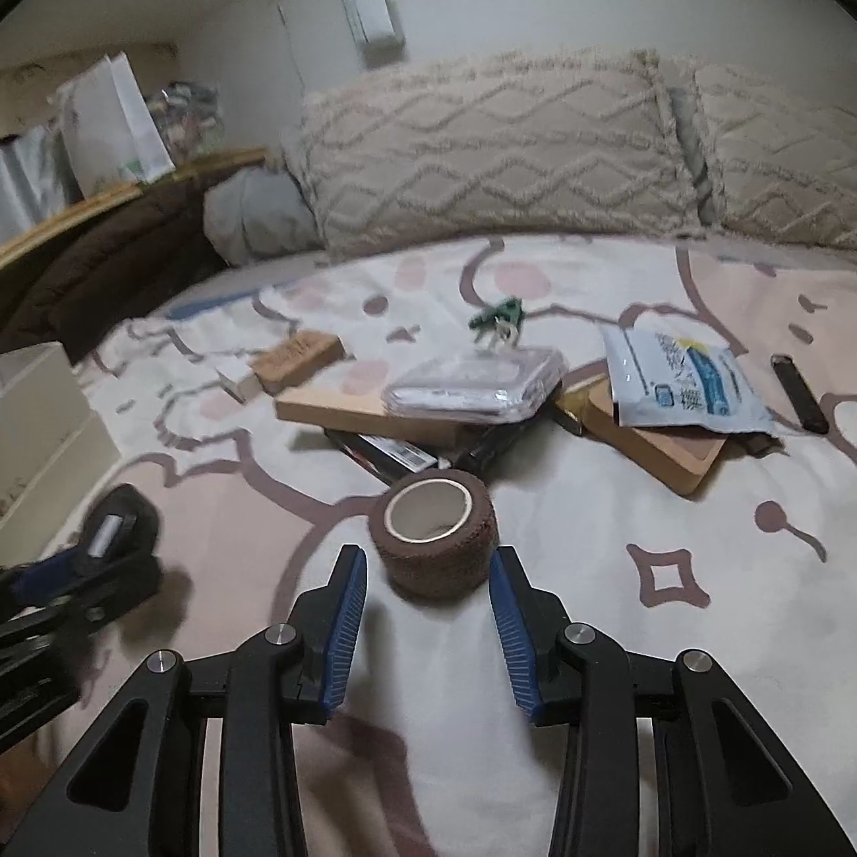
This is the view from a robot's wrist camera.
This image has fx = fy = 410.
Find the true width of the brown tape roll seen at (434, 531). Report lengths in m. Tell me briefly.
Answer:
The brown tape roll seen at (434, 531): about 0.038 meters.
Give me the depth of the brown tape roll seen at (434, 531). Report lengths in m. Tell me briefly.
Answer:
Approximately 0.130 meters.
